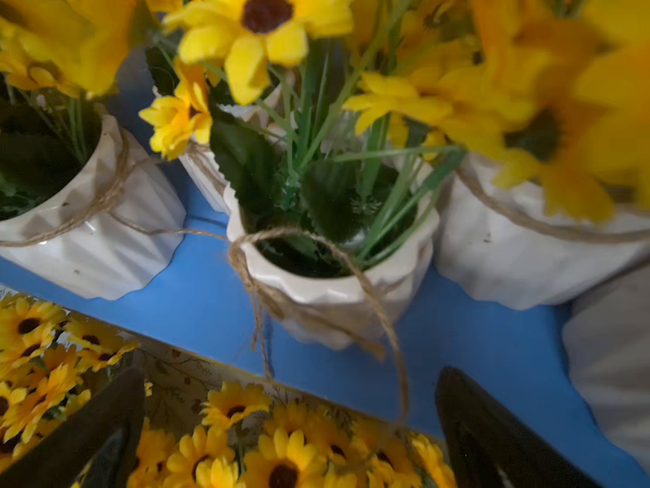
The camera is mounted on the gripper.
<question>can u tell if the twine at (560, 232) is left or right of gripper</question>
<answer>The twine at (560, 232)? right.</answer>
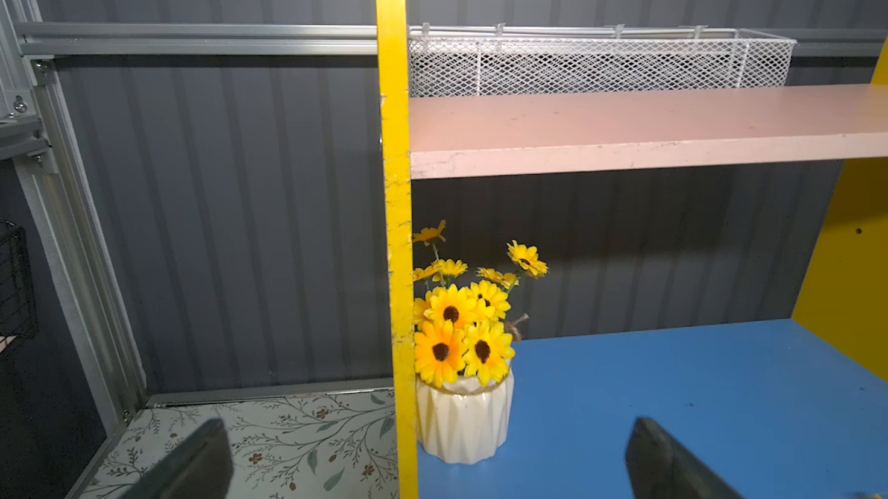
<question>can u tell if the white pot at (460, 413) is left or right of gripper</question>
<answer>The white pot at (460, 413)? right.</answer>
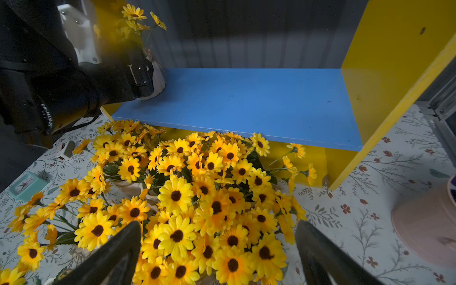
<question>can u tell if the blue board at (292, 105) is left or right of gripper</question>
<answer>The blue board at (292, 105)? right.</answer>
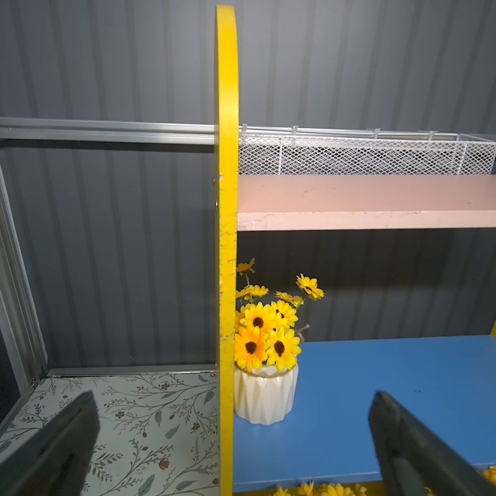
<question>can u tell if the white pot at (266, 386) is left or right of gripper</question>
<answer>The white pot at (266, 386)? right.</answer>
